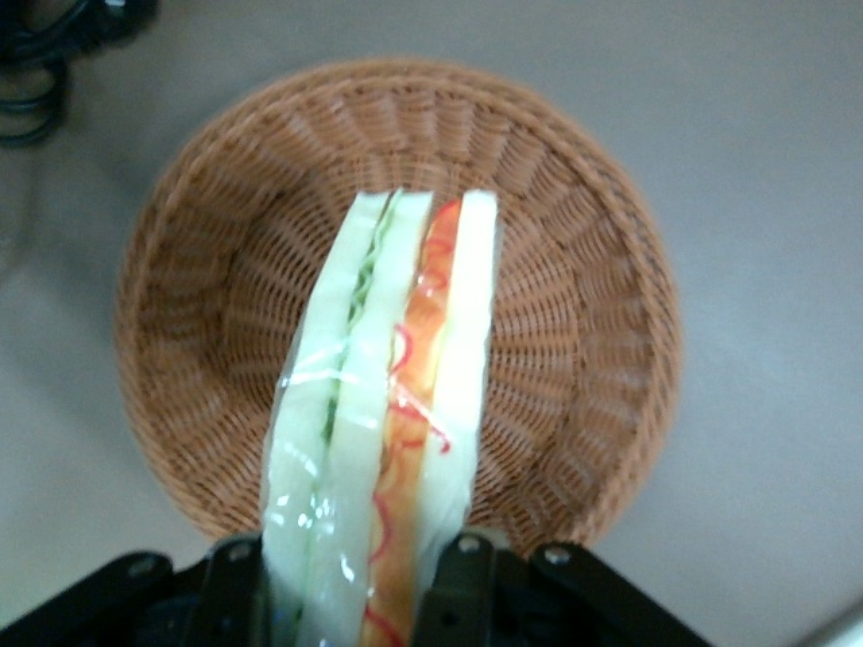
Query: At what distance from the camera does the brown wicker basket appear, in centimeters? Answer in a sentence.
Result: The brown wicker basket lies at roughly 30.7 centimeters from the camera.
